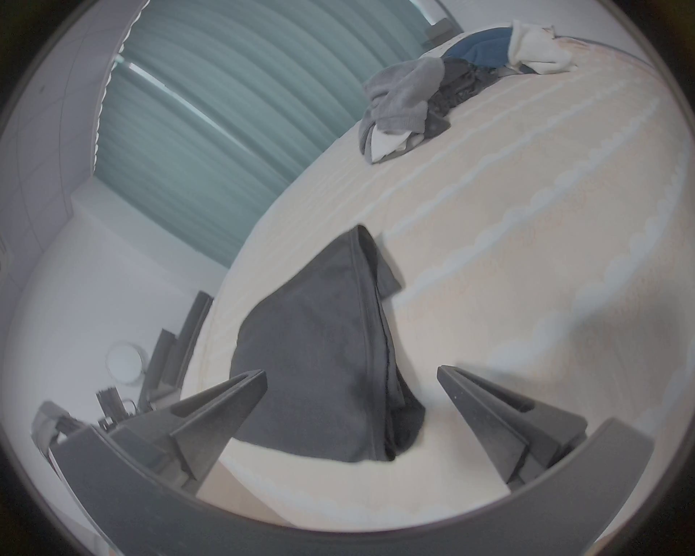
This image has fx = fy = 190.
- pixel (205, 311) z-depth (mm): 1981
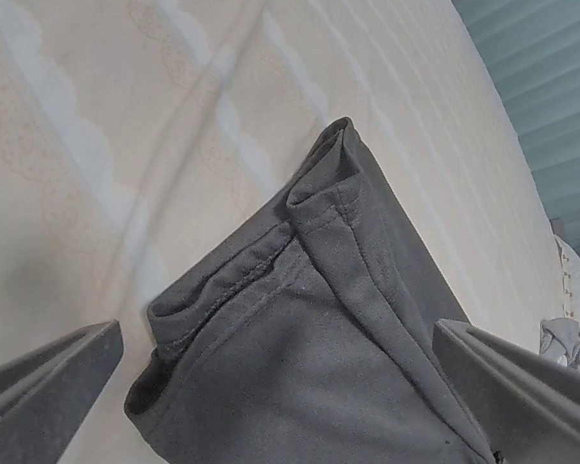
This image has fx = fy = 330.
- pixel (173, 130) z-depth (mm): 128
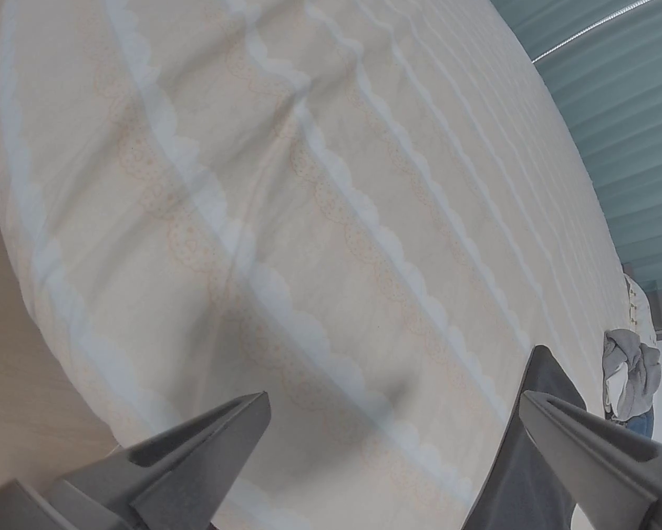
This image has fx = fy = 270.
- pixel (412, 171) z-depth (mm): 196
